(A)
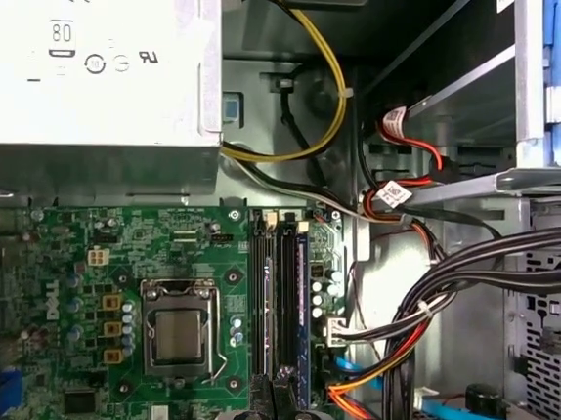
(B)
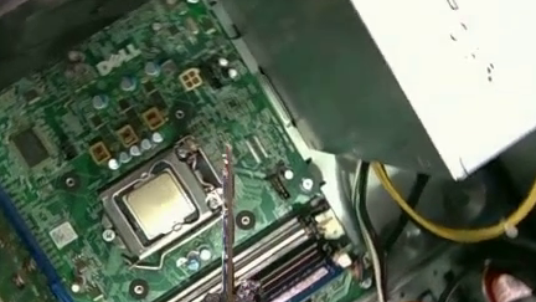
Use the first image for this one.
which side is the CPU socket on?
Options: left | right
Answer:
left
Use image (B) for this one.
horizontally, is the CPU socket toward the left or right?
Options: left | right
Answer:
left
